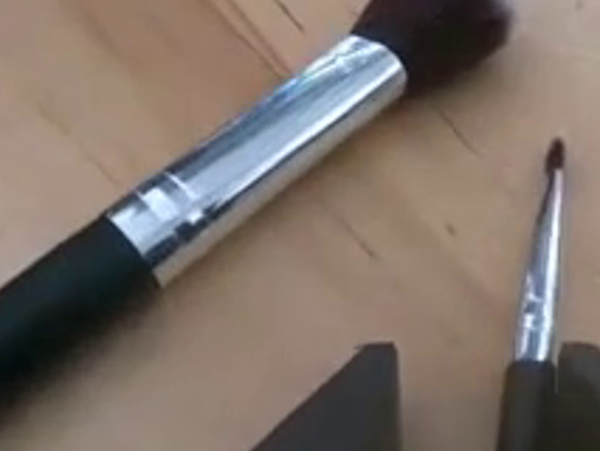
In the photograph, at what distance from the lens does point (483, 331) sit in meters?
0.090

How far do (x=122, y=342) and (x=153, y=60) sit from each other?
3.8 centimetres

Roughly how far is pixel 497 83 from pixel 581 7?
0.017 m

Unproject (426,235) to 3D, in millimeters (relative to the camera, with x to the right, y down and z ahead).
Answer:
(14, 1, 97)

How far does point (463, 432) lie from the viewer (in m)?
0.085

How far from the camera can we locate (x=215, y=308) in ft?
0.315

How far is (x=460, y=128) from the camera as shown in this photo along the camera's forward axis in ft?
0.340

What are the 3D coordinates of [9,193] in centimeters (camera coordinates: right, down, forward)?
(-3.2, -0.4, 10.7)

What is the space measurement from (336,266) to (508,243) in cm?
1.8

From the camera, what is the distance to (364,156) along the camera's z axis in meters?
0.104

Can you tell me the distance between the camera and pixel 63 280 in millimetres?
96

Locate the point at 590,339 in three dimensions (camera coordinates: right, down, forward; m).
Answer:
(0.029, 0.011, 0.088)

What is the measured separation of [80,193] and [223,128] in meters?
0.018

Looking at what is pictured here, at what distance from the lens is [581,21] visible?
11.1cm

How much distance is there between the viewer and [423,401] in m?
0.087

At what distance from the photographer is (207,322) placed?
95mm
